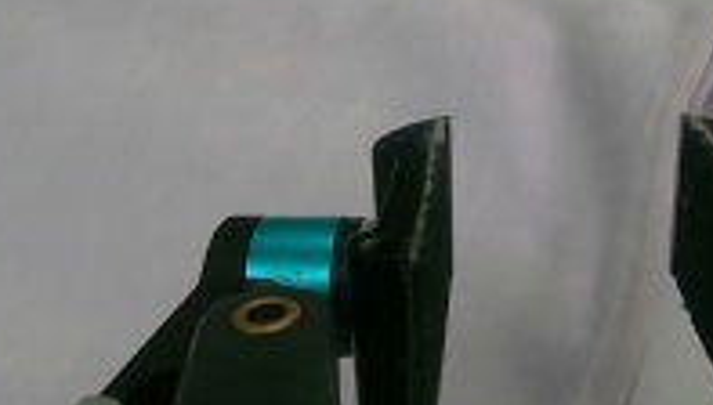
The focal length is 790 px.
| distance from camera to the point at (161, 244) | 19.6cm |
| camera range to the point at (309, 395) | 6.2cm |
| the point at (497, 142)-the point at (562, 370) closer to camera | the point at (562, 370) |
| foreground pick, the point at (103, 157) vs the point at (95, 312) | the point at (95, 312) |
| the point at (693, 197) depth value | 9.0cm |
